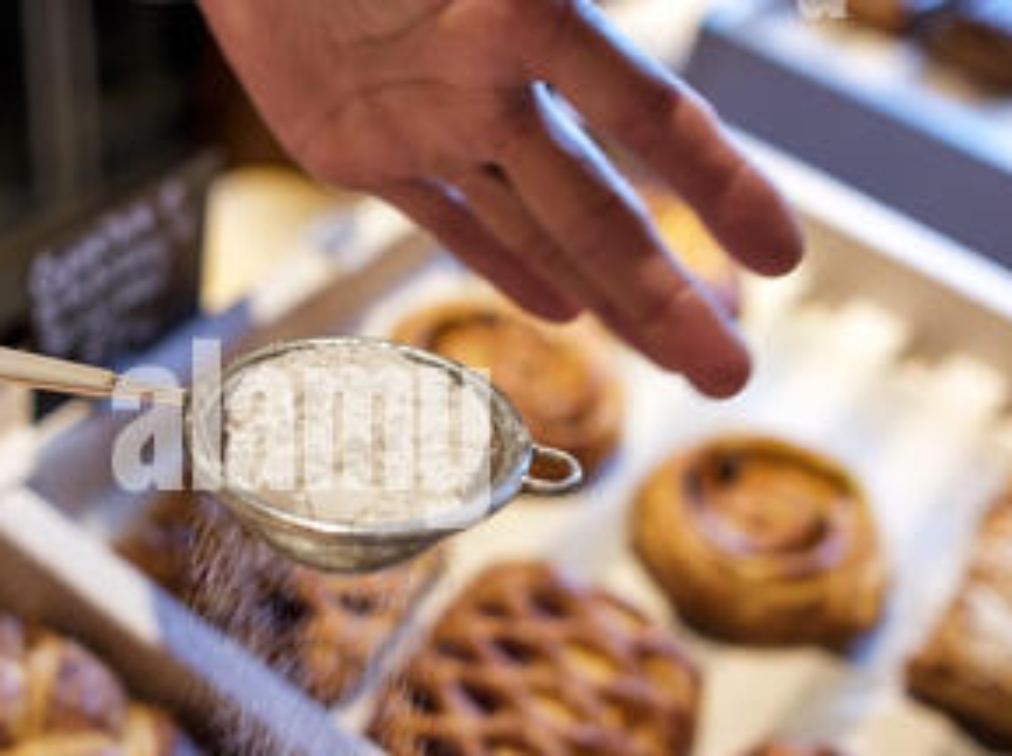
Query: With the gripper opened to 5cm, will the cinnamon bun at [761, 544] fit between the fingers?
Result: no
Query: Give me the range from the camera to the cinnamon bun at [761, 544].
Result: about 74.6cm
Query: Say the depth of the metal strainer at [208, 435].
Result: about 42.1cm
